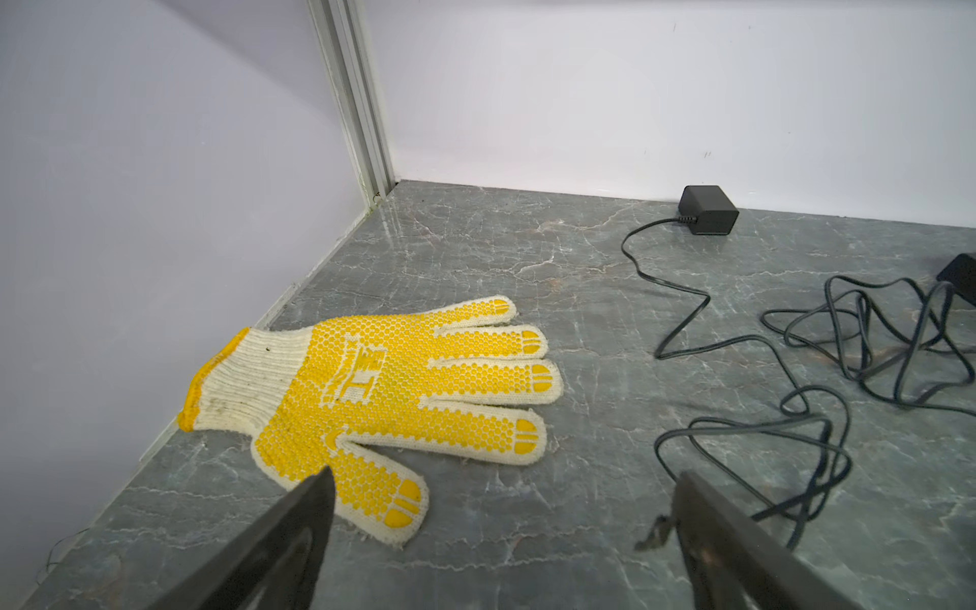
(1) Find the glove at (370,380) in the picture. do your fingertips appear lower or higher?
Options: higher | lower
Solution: lower
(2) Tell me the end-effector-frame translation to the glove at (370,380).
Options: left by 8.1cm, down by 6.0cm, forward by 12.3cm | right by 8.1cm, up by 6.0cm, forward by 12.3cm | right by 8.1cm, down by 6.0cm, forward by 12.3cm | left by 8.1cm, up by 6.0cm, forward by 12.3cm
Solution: left by 8.1cm, down by 6.0cm, forward by 12.3cm
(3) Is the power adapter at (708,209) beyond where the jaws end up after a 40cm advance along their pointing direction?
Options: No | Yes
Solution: No
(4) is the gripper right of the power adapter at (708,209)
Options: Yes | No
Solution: No
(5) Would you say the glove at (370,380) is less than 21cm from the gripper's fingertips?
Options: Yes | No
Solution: Yes
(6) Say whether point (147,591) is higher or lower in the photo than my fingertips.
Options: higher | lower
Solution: lower
